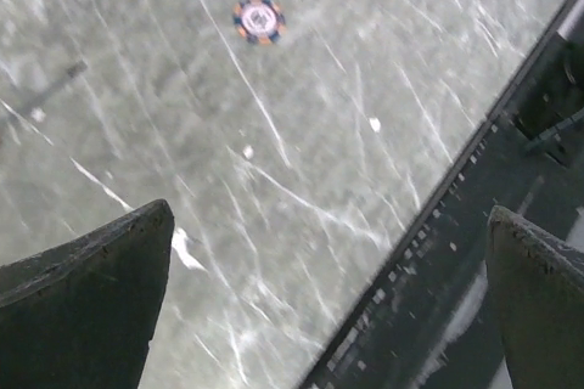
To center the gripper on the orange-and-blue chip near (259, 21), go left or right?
left
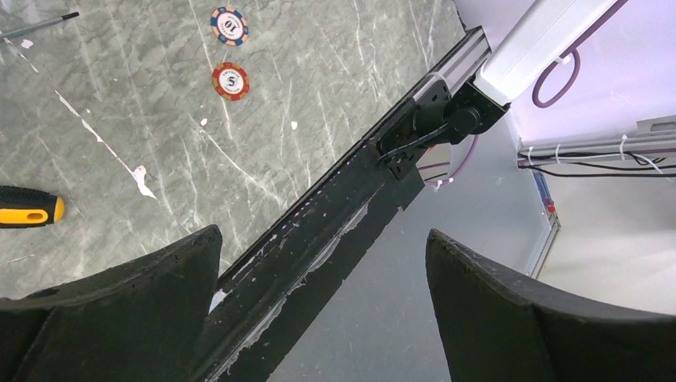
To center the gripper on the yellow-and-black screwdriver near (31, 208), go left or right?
left
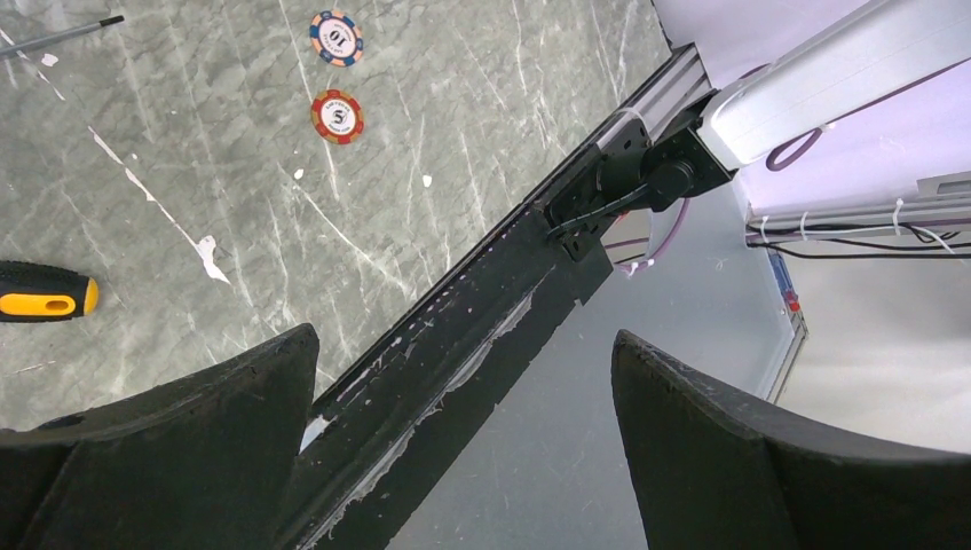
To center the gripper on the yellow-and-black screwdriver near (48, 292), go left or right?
left
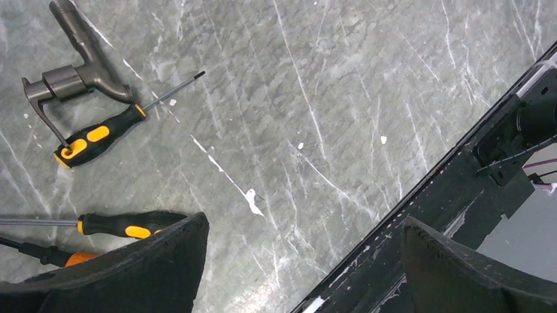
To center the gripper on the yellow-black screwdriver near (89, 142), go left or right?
left
